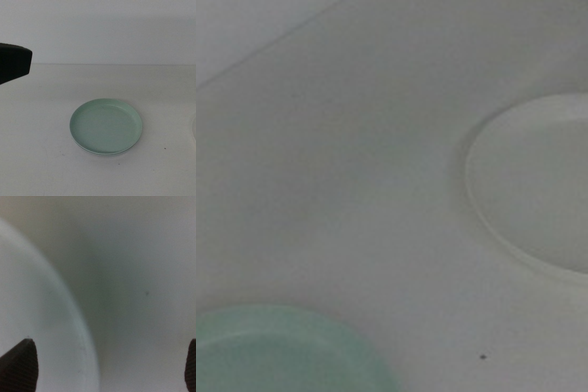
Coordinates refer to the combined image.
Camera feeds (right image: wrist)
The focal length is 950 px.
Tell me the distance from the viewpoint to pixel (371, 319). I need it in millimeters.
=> It's roughly 639 mm from the lens.
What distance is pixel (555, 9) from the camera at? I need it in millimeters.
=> 869 mm.
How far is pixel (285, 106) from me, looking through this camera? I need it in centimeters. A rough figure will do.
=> Around 80 cm.
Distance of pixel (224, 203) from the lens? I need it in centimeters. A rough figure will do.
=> That's 73 cm.
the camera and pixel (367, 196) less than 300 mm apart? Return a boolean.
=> false
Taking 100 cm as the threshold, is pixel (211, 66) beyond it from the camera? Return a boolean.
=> false
